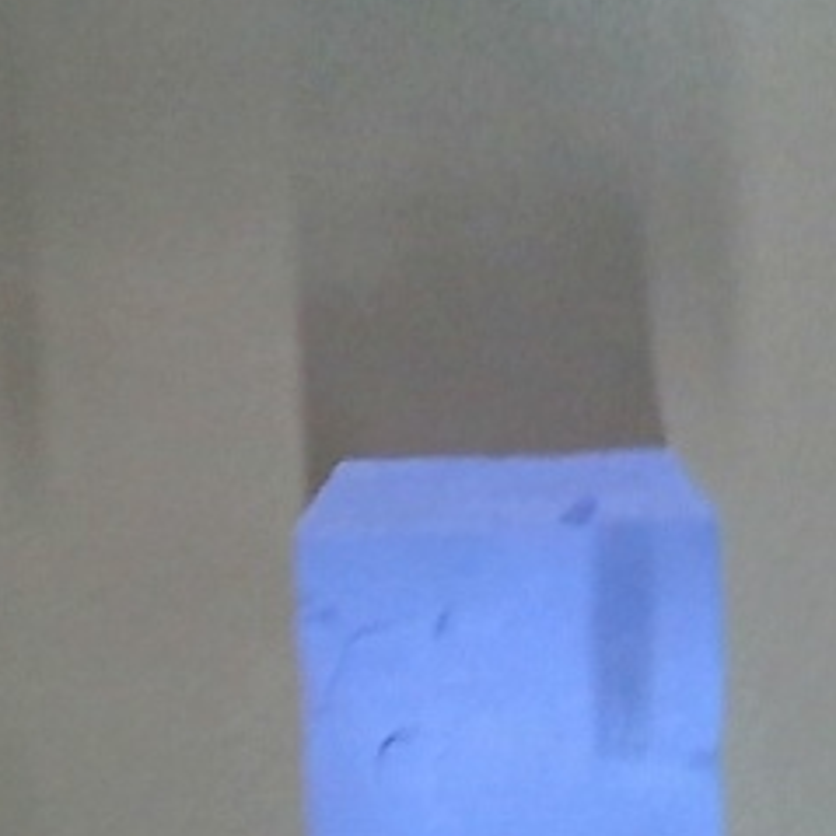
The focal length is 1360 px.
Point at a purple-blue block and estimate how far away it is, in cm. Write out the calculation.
Location: (512, 620)
Edge pixels: (305, 706), (721, 688)
Size in the image = √((721 − 305)² + (706 − 688)²) = 416 px
Physical size ≈ 5.8 cm
Depth = focal length × physical size ÷ size in the image = 1360 × 5.8 ÷ 416 = 19.0 cm
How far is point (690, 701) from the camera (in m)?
0.187
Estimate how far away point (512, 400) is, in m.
0.243
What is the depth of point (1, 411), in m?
0.251
